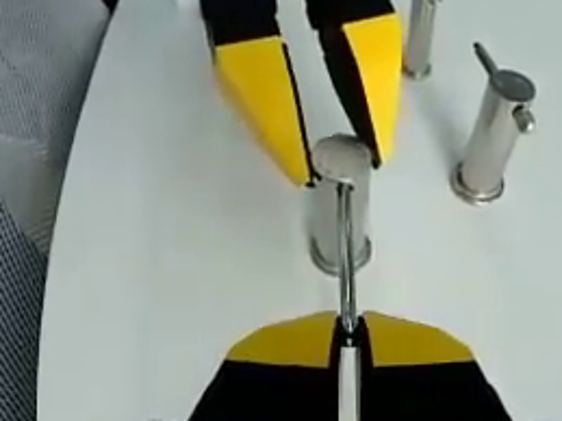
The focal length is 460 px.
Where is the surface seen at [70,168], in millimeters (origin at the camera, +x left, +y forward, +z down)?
(116, 235, -18)

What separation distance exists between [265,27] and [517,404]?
6.41 inches

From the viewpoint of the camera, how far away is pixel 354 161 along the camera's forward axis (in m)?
0.140

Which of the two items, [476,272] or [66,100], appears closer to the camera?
[476,272]

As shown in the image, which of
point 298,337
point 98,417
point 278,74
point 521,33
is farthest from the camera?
point 521,33

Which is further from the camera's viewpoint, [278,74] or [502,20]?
[502,20]

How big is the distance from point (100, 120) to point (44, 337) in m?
0.132

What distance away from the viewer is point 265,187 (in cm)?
21.8

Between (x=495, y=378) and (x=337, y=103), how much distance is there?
6.42 inches

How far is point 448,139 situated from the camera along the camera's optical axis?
0.735 ft

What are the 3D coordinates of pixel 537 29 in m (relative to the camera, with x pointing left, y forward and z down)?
(-0.182, 0.272, -0.123)

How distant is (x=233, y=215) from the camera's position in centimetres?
21.2

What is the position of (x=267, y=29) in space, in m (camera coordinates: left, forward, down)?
(0.004, 0.129, -0.053)

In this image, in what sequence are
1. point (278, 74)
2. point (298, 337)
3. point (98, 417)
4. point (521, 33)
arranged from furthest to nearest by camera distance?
point (521, 33)
point (98, 417)
point (278, 74)
point (298, 337)

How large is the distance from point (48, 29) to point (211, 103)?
142mm

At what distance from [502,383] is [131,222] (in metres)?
0.176

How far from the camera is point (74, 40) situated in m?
0.297

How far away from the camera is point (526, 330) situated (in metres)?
0.165

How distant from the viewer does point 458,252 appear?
0.189 metres

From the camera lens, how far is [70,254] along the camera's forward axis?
20.5 centimetres

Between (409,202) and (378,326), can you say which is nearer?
(378,326)

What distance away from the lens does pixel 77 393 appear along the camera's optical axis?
168mm

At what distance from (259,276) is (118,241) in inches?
2.73
